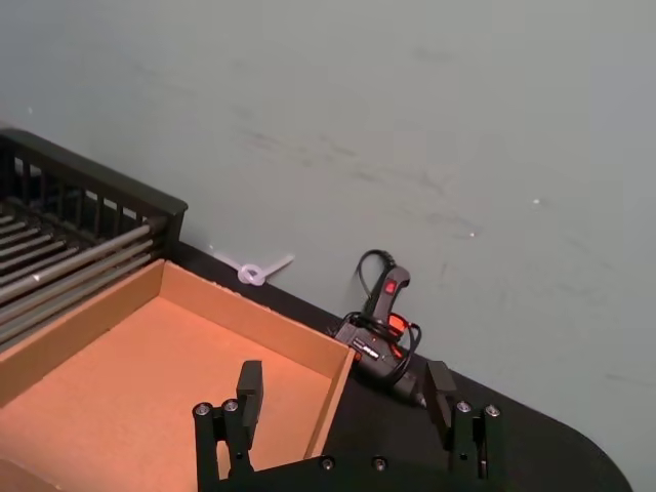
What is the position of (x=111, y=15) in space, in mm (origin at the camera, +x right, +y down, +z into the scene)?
(-237, -255, 432)

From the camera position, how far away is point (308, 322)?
436 millimetres

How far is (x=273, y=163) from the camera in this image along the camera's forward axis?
0.426 meters

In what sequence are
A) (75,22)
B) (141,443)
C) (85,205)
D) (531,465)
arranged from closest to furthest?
(141,443) → (531,465) → (85,205) → (75,22)

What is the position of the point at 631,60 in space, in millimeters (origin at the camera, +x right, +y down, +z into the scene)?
(233, -148, 309)

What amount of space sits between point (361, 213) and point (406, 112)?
0.350 ft

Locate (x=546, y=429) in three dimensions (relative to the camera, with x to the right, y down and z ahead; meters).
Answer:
(0.221, 0.182, 0.408)

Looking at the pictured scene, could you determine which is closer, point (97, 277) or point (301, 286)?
point (97, 277)

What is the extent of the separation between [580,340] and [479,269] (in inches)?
4.76

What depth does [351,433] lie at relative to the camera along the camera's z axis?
1.065 ft

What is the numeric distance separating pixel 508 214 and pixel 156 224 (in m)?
0.320

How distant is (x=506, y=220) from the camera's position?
1.227ft

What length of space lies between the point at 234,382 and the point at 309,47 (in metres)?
0.309

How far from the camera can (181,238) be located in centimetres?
49.9

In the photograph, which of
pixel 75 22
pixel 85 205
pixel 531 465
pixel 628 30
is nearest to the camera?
pixel 628 30

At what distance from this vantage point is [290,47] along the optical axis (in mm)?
382

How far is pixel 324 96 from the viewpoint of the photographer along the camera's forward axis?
0.387 meters

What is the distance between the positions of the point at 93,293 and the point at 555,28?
42.0cm

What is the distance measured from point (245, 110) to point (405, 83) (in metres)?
0.165

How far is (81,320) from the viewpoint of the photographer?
0.295 meters

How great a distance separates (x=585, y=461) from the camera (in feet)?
1.267

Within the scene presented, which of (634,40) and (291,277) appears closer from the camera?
(634,40)

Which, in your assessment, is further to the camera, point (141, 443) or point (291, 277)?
point (291, 277)
